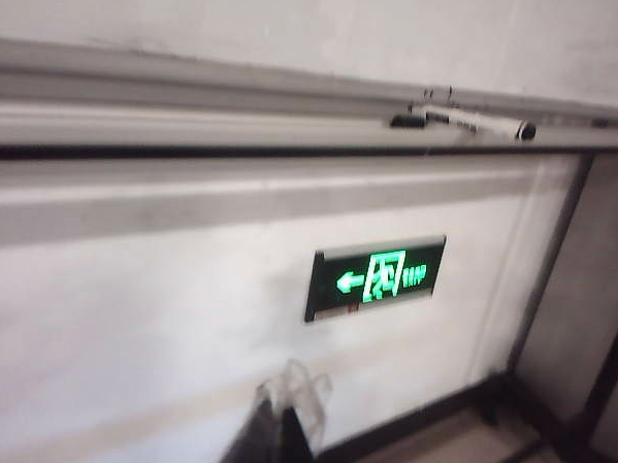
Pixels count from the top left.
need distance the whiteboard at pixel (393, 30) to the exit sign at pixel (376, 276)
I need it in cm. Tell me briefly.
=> Around 67.8 centimetres.
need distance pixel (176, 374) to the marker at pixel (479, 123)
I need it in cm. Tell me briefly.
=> Around 68.2 centimetres.
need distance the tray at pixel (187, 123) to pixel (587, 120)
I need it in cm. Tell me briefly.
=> Around 61.7 centimetres.
